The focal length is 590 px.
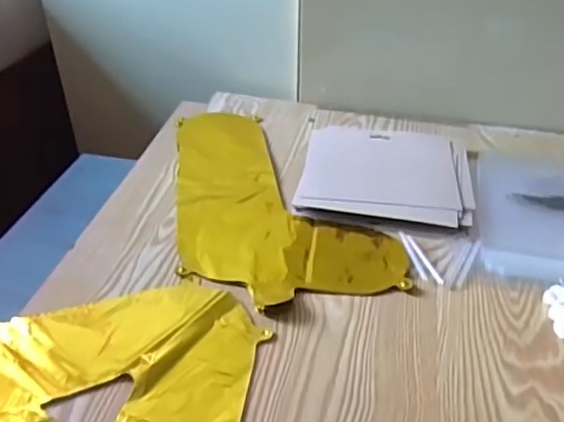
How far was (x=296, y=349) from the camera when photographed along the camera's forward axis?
54.2cm

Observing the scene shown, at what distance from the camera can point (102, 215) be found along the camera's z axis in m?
0.710

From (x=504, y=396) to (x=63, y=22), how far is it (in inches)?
39.49

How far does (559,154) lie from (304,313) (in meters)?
0.499

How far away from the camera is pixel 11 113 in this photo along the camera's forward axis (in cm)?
130.5

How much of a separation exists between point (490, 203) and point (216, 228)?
13.16 inches

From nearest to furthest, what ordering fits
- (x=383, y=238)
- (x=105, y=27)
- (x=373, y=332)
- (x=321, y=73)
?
(x=373, y=332)
(x=383, y=238)
(x=321, y=73)
(x=105, y=27)

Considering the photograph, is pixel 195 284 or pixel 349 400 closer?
pixel 349 400

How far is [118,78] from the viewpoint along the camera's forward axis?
122.7cm

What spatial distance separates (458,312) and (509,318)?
4.9 cm

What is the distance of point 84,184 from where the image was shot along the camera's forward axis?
0.807 m

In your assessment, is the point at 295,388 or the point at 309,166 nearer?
the point at 295,388

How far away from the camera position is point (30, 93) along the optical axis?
1.343 m

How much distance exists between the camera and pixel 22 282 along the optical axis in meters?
0.716

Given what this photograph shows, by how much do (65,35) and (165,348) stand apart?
0.805 m

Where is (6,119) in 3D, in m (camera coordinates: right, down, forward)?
(-0.609, -0.203, 1.293)

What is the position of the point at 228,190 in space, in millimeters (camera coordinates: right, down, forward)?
(-69, -26, 753)

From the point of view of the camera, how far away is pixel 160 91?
1.295 m

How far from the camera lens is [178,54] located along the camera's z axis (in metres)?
1.286

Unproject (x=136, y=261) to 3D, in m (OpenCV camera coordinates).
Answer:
(-0.160, 0.055, 0.641)

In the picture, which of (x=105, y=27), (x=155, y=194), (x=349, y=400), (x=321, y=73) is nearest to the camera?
(x=349, y=400)

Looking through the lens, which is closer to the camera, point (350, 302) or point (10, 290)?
point (350, 302)

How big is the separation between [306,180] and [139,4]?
67.3 centimetres
